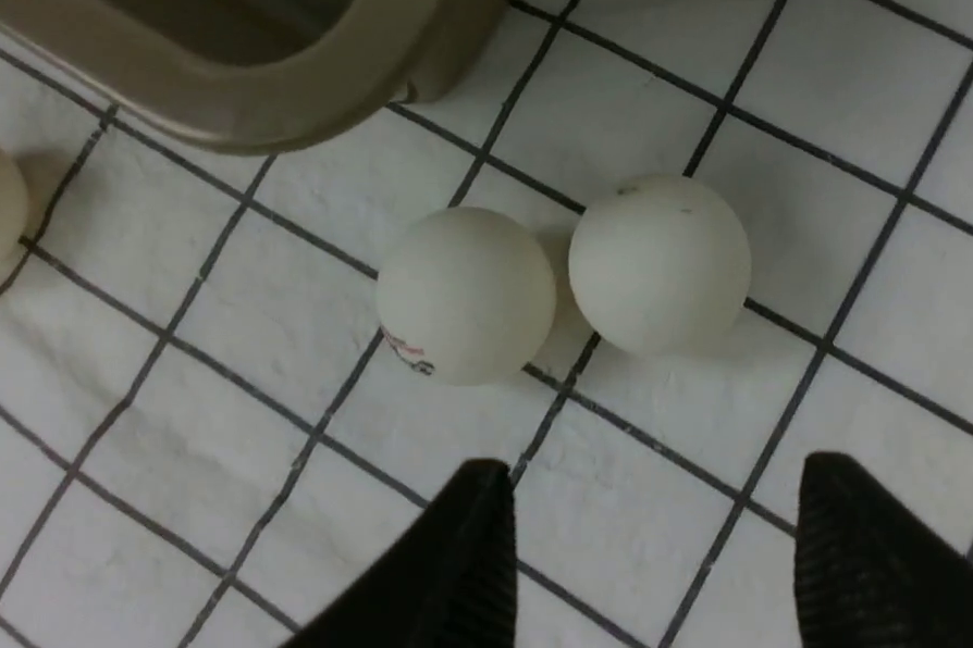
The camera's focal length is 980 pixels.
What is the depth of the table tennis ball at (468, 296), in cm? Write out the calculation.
Actual span ≈ 3.8 cm
Edge pixels: (377, 296), (555, 296)
Span in the image = 555 − 377 = 178 px
Depth = focal length × actual span ÷ span in the image = 980 × 3.8 ÷ 178 = 20.9 cm
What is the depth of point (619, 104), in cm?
24.6
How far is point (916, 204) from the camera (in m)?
0.232
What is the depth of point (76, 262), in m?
0.258
